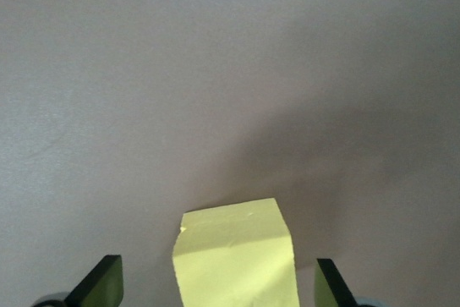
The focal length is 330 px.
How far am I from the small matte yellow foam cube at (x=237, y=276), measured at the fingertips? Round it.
1 centimetre
